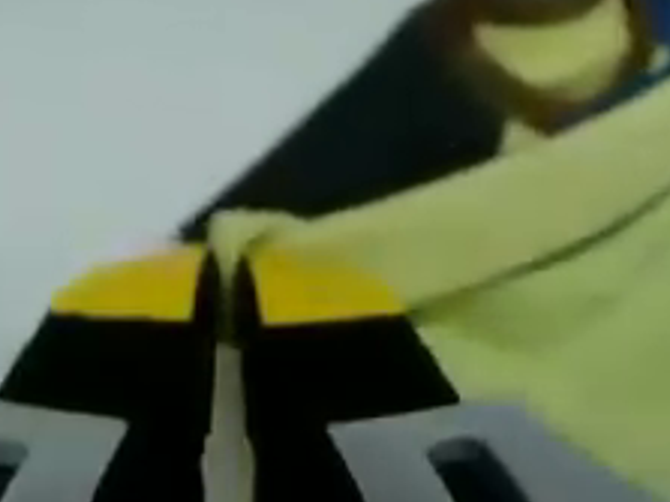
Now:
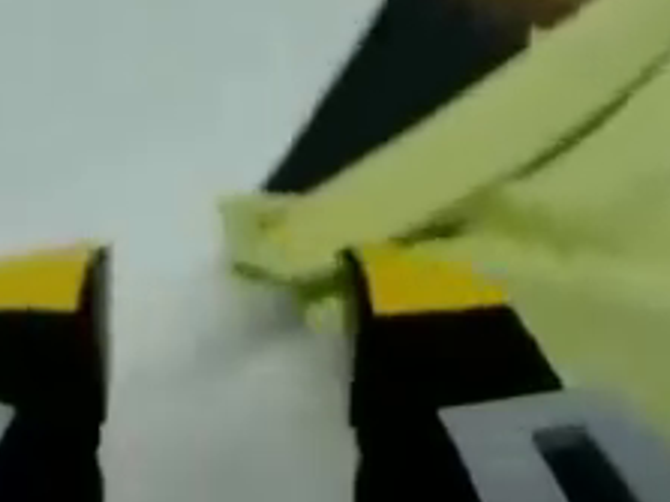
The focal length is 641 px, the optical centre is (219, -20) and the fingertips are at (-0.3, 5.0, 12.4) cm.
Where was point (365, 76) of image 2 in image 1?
[347, 112]
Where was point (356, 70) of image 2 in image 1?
[341, 100]
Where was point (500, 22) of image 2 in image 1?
[484, 102]
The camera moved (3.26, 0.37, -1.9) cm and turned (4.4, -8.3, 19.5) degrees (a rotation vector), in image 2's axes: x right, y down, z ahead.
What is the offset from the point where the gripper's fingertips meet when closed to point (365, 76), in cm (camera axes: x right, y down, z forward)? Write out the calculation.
In image 1: (347, 112)
Lens distortion: small
With the camera's turn undone = (347, 112) rotated by (-4.4, 8.3, -19.5) degrees = (497, 100)
Parallax in x = 497 - 365 = 132 px
Pixels from centre = 497 - 219 = 278 px
Depth = (focal length * move right - pixels from centre * move ahead) / parallax = (641 * 3.26 - 278 * (-1.9)) / 132 = (2089.66 - (-528.2)) / 132 = 2617.86 / 132 = 19.8 cm
Right of the camera ~ 4.6 cm
Down from the camera ~ 3.1 cm
Offset = (right, down, depth) - fingertips = (4.6, 3.1, 19.8) - (-0.3, 5.0, 12.4) = (4.9, -1.9, 7.4) cm
Would the fingertips close on that exact spot? no
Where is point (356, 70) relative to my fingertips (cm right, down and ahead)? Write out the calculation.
In image 1: (341, 100)
Lens distortion: small
With the camera's turn undone = (341, 100) rotated by (-4.4, 8.3, -19.5) degrees = (486, 90)
Parallax in x = 486 - 356 = 130 px
Pixels from centre = 486 - 219 = 267 px
Depth = (focal length * move right - pixels from centre * move ahead) / parallax = (641 * 3.26 - 267 * (-1.9)) / 130 = (2089.66 - (-507.3)) / 130 = 2596.96 / 130 = 20.0 cm
Right of the camera ~ 4.4 cm
Down from the camera ~ 2.9 cm
Offset = (right, down, depth) - fingertips = (4.4, 2.9, 20.0) - (-0.3, 5.0, 12.4) = (4.7, -2.1, 7.6) cm
Would the fingertips close on that exact spot? no
